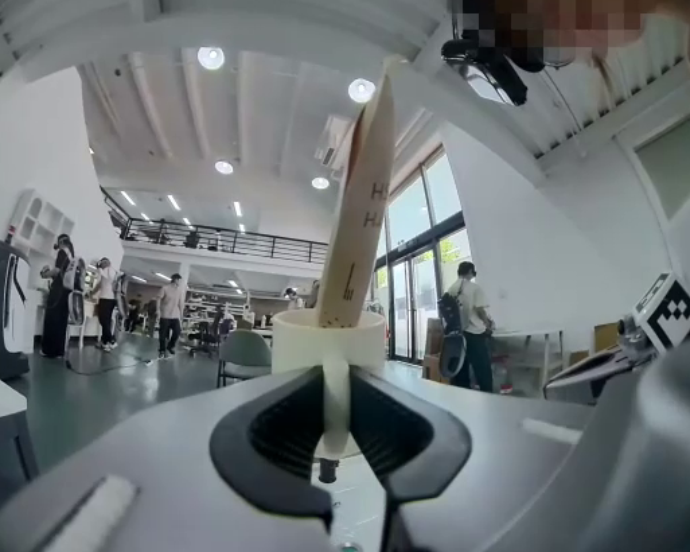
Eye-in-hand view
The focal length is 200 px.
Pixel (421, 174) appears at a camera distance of 4.45 m.
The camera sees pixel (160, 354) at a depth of 2.91 m.
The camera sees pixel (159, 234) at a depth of 5.24 m.
